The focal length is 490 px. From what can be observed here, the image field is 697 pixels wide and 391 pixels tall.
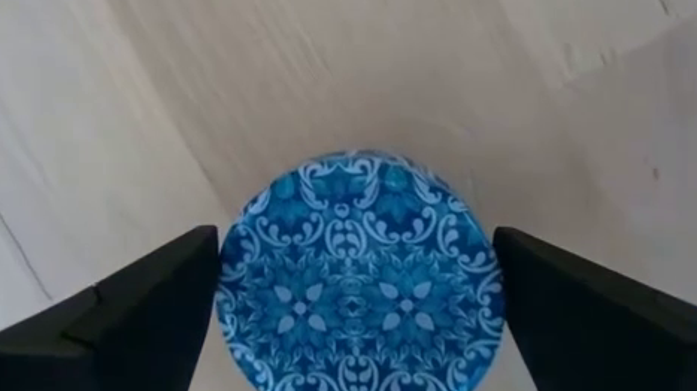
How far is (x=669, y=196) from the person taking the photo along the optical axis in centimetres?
12.8

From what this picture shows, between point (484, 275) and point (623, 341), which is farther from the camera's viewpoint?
point (484, 275)

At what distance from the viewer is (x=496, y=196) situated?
13.1 cm

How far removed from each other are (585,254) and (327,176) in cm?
7.7

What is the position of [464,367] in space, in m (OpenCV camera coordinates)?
(0.023, 0.035, 0.102)

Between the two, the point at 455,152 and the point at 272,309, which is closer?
the point at 272,309

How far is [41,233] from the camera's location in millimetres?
144

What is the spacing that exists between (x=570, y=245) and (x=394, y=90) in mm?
62

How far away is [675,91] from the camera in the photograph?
12.3 cm

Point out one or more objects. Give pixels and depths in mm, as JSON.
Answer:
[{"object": "blue patterned tin", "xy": [354, 291], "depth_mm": 102}]

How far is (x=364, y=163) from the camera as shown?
98mm

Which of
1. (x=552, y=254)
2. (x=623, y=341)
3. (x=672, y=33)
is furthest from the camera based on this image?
(x=672, y=33)

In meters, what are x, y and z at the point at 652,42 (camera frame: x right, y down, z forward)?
(0.075, -0.038, 0.121)

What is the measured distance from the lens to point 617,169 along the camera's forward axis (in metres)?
0.128

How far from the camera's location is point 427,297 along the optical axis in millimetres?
101

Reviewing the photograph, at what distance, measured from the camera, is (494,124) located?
128 millimetres

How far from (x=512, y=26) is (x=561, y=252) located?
2.42 inches

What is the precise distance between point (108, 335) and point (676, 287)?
136mm
